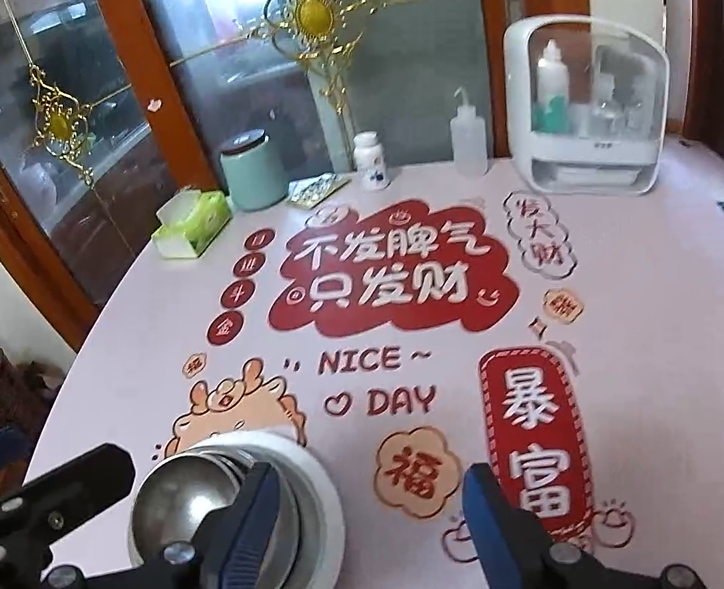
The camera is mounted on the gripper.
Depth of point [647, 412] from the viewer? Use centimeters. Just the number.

33.8

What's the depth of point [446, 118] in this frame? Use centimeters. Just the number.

76.9

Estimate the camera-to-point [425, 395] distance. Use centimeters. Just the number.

41.3

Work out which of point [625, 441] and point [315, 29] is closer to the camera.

point [625, 441]

